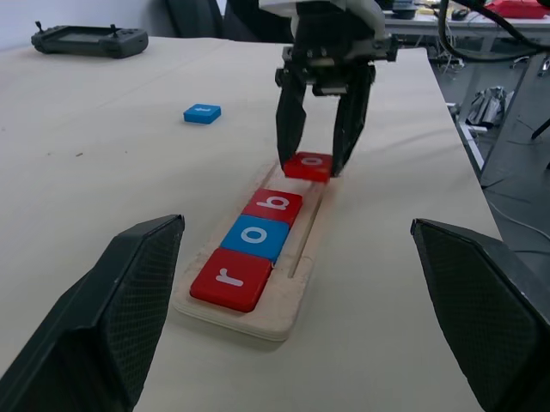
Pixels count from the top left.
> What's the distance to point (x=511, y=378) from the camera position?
6.1 cm.
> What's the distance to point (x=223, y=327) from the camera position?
16.7 cm.
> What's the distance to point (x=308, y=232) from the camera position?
21.7 cm.
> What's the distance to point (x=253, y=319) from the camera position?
16.1 cm.
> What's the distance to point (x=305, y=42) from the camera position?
21.6 cm.
